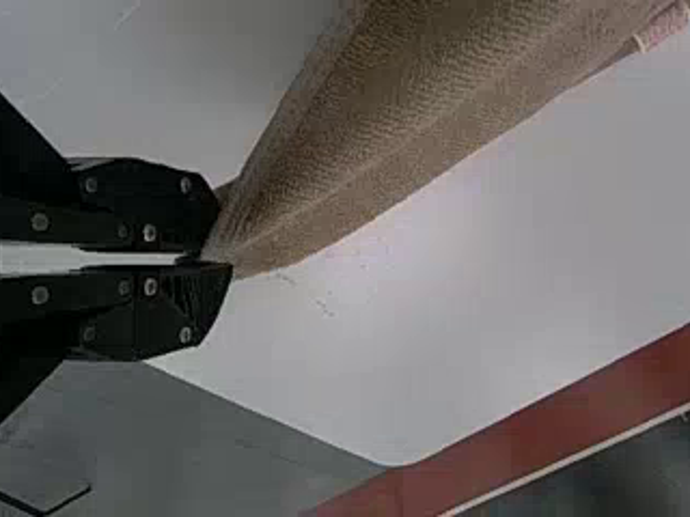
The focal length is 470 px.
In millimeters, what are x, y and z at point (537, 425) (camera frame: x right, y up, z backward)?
(984, -853, -2300)

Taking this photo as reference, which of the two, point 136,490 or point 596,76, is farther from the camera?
point 136,490

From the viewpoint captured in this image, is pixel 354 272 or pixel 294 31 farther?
pixel 354 272

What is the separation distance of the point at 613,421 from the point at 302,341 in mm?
2600

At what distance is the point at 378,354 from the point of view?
0.402m

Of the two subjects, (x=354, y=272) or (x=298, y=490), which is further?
(x=298, y=490)

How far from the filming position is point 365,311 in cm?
36.4

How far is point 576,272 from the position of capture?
0.358 meters

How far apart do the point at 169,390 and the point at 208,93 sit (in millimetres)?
1707

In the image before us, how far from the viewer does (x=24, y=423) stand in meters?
1.790

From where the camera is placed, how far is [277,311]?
0.354m

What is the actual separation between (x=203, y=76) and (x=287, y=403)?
0.989 ft

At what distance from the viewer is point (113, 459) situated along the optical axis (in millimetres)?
2027

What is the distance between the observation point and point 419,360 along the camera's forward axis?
0.415m

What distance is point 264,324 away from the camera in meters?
0.363

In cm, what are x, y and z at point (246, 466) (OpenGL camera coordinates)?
(-44.5, -95.7, -219.7)

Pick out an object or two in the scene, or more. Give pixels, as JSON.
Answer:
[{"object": "towel", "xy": [421, 119]}]

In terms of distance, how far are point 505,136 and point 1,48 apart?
257mm
